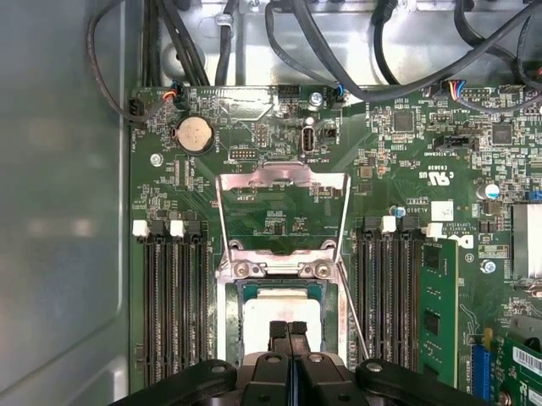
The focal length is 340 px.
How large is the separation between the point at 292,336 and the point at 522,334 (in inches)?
4.60

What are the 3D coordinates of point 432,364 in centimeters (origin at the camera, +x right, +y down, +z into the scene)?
(8.7, 8.4, 17.7)

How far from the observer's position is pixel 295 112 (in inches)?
7.82

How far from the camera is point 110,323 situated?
18.1cm

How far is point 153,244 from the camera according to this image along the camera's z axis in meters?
0.192

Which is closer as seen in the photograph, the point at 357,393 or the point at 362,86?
the point at 357,393

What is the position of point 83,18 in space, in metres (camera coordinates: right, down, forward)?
(-0.087, -0.089, 0.157)

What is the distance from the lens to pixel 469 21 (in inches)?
8.35

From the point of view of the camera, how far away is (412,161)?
19.7cm

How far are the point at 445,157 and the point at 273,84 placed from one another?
113 mm

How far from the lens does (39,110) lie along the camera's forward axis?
5.00 inches

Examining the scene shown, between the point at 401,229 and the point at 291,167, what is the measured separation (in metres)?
0.071

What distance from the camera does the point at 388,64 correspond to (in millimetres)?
211

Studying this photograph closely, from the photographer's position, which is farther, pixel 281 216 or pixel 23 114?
pixel 281 216

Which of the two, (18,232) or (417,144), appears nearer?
(18,232)

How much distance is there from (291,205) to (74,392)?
0.459ft

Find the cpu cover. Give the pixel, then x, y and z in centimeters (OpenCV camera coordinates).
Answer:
[283, 177], at (0.8, -1.7, 19.5)

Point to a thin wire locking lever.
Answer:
(352, 309)

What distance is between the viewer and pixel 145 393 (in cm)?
9.1
